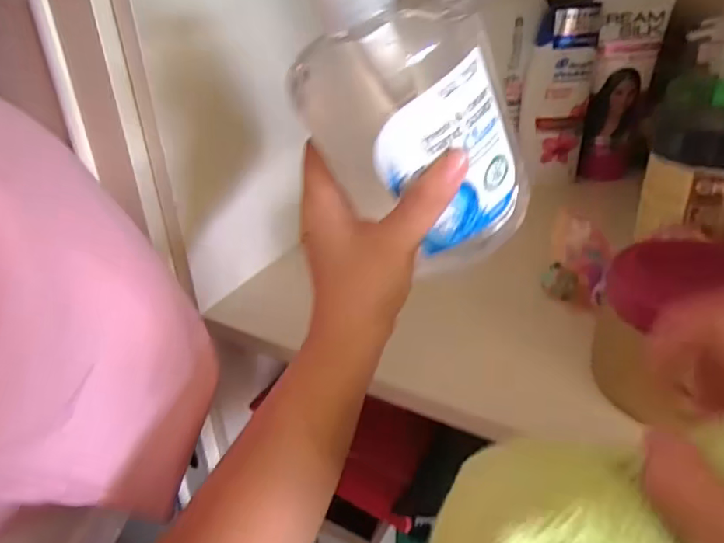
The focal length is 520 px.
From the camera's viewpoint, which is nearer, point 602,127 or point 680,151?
point 680,151

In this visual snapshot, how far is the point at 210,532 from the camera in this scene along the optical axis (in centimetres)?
26.9

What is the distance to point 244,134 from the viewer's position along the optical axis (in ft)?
1.43

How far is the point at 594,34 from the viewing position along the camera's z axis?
23.52 inches

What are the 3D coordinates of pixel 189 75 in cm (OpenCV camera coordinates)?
(-13.1, -14.8, 37.8)

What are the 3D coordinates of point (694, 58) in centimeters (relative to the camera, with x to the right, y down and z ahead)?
(38.1, -24.7, 62.8)

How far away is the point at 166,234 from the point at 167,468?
0.18 m

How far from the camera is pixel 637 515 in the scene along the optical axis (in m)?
0.17

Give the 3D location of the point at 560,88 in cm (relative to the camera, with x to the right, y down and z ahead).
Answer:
(22.8, -21.3, 62.0)

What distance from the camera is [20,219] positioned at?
23.5cm

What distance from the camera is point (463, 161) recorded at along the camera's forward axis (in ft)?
0.82

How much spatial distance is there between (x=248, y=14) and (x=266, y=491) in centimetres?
34.8

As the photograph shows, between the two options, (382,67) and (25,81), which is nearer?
(382,67)

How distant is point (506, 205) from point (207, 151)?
9.71 inches

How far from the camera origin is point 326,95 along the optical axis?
0.28m

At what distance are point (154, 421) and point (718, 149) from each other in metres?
0.44

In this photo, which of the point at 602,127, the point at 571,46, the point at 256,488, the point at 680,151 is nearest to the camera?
the point at 256,488

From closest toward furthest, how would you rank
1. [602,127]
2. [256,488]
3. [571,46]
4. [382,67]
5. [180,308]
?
[382,67] < [256,488] < [180,308] < [571,46] < [602,127]

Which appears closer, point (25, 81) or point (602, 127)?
point (25, 81)

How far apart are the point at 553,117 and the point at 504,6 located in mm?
141

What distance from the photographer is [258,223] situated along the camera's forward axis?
47.1 centimetres

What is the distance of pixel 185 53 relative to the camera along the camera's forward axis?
0.37m

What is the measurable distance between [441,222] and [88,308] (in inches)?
7.61
